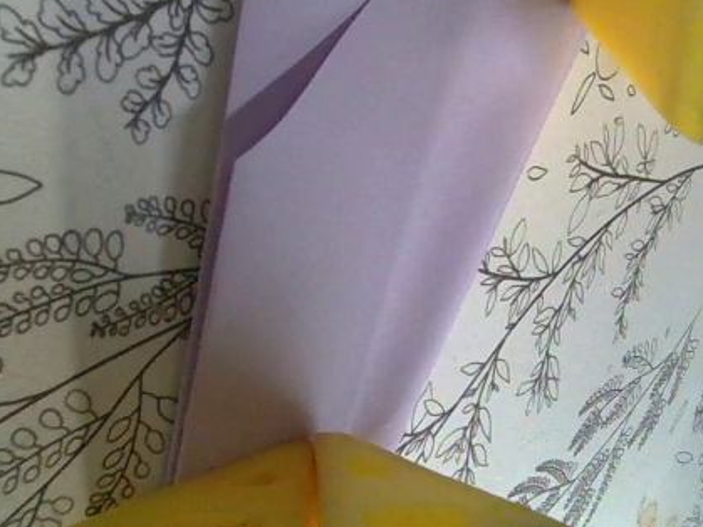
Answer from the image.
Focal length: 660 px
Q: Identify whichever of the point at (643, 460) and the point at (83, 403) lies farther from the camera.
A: the point at (643, 460)
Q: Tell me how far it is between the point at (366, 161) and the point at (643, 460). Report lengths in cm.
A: about 14 cm
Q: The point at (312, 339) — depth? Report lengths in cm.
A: about 9 cm
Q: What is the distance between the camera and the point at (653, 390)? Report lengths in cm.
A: about 17 cm
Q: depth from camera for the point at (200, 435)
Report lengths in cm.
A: about 8 cm
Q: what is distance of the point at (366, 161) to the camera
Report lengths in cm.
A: about 9 cm
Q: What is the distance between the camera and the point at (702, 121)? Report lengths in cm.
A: about 8 cm
